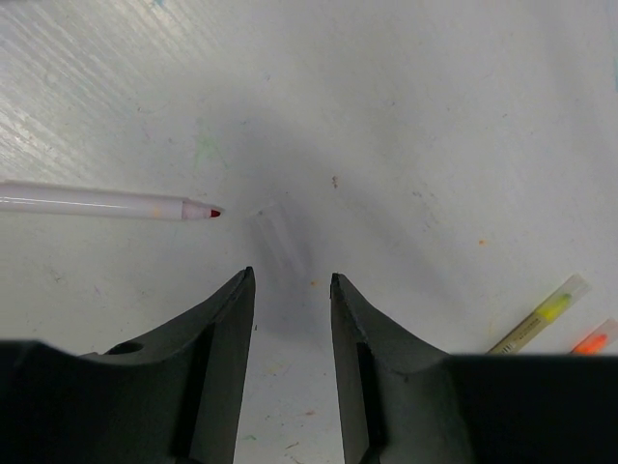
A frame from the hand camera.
Q: What's the along-axis gap between the gripper tips and the yellow pen located at 575,287? Round it.
A: 6 cm
Q: Do I correct left or right to get aligned with the yellow pen located at 575,287?
A: right
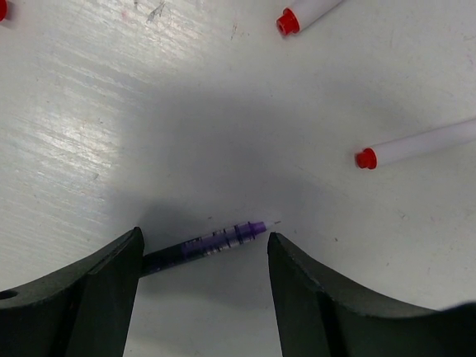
Q: What's the along-axis gap between the gripper tips and the red cap located at 288,25? Round it.
A: 5 cm
Q: Do I correct left or right to get aligned with the red cap located at 288,25?
A: right
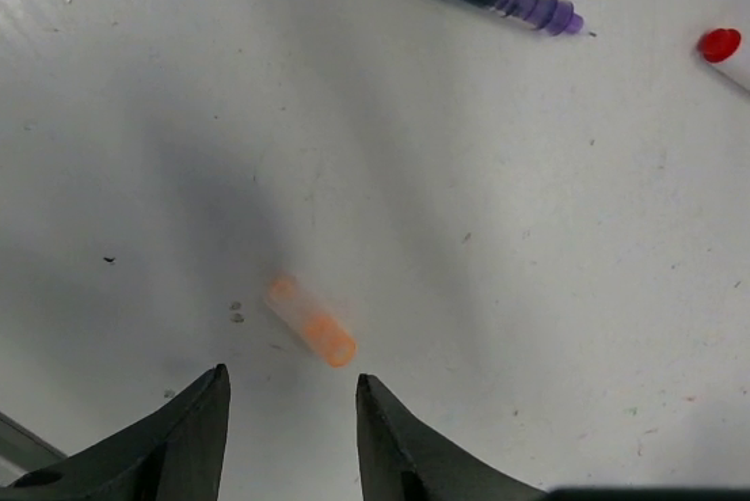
Q: What's the along-axis gap between the gripper tips and the red cap? Round it.
A: 9 cm
Q: Do I correct left or right to get aligned with the red cap?
A: right
